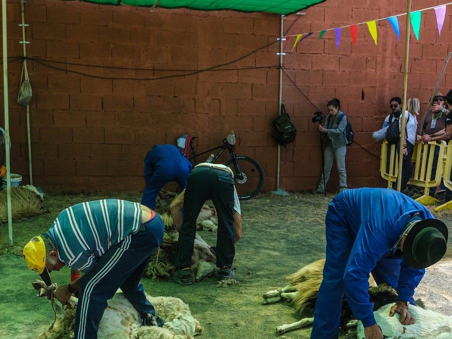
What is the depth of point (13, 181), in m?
8.367
